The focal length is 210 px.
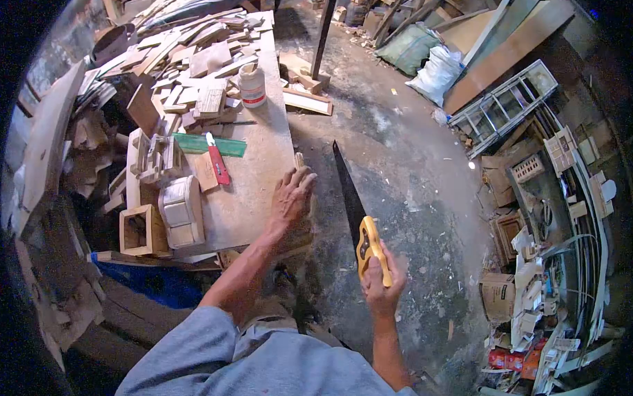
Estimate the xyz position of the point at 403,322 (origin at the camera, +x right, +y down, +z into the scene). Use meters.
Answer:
(0.630, 0.910, 1.264)

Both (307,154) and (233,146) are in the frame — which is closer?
(233,146)

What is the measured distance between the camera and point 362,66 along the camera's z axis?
6.502 ft

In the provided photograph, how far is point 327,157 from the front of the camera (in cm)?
158.3

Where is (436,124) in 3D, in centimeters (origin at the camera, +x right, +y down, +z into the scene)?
(125.1, -79.1, 188.8)

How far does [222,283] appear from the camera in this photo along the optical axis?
1.021 ft

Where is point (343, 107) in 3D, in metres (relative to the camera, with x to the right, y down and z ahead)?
(0.232, -0.813, 1.781)

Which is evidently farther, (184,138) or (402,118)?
(402,118)

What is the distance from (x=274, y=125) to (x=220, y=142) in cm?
16.2

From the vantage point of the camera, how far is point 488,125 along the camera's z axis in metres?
1.524

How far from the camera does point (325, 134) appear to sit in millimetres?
1641

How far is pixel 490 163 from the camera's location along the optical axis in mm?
1713

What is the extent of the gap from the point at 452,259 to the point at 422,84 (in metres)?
1.736

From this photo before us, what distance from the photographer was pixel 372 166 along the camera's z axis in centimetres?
163.9

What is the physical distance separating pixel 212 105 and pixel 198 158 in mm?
152

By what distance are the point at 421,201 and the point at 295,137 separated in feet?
3.739

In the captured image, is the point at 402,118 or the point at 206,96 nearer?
the point at 206,96

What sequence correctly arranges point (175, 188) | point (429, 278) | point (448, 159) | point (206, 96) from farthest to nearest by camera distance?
point (448, 159), point (429, 278), point (206, 96), point (175, 188)

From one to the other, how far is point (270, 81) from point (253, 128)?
199 mm

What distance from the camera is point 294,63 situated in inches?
67.37

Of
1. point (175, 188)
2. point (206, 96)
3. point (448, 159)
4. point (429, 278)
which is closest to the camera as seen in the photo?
point (175, 188)

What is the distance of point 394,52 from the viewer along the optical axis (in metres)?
1.830

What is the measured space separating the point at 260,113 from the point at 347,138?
121.5cm
